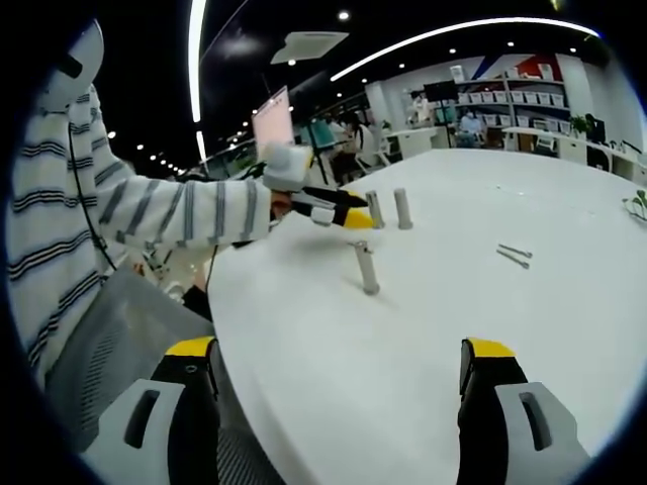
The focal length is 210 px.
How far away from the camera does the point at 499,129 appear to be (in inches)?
118.37

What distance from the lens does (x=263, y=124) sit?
0.782 meters

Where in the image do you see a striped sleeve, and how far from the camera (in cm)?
[153, 216], 23.7 cm

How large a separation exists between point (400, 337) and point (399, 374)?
0.037 m

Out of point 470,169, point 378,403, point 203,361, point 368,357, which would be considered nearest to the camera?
point 203,361

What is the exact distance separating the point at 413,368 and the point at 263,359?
0.147 m

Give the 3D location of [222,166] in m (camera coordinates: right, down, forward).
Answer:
(-2.841, -2.068, 4.682)

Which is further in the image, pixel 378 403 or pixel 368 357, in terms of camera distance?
pixel 368 357

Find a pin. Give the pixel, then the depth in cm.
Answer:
(364,267), 21.9 cm

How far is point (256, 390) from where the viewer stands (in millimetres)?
159

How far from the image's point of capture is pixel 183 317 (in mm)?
234

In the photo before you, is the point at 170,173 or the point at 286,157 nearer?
the point at 286,157

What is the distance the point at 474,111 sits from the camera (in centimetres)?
326.5

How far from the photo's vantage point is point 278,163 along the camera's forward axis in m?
0.282

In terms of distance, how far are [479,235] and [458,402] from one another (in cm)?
23.6

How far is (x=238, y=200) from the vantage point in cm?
29.3

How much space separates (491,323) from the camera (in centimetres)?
14.6

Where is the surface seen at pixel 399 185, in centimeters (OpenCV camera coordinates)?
(18.0, -16.9, 55.3)

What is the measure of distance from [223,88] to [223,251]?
14.500 feet
